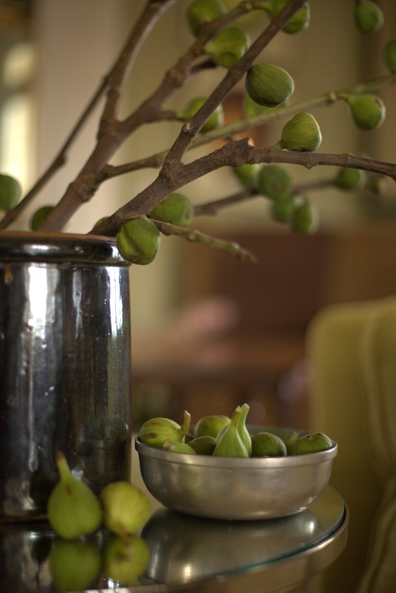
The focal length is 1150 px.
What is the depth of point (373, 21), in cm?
111.8
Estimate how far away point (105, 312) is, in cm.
99.1
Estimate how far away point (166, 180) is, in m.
0.945
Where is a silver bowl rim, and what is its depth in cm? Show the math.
Pixel: (235, 460)
Edge pixels: (139, 454), (332, 458)
Apparent span = sqrt((332 - 139)^2 + (458 - 454)^2) = 193 px
Real span: about 15.7 cm
Depth = focal length * real span / apparent span = 1150 * 15.7 / 193 = 93.5 cm
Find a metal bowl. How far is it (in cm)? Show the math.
Pixel: (235, 481)
Edge pixels: (143, 479), (328, 482)
Apparent span = sqrt((328 - 143)^2 + (482 - 479)^2) = 185 px
Real span: about 15.1 cm
Depth = focal length * real span / apparent span = 1150 * 15.1 / 185 = 93.9 cm
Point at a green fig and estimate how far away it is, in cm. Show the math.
Pixel: (72, 504)
Edge pixels: (58, 452), (80, 535)
Apparent span = sqrt((80 - 58)^2 + (535 - 452)^2) = 86 px
Real span: about 6.6 cm
Depth = focal length * real span / apparent span = 1150 * 6.6 / 86 = 88.3 cm
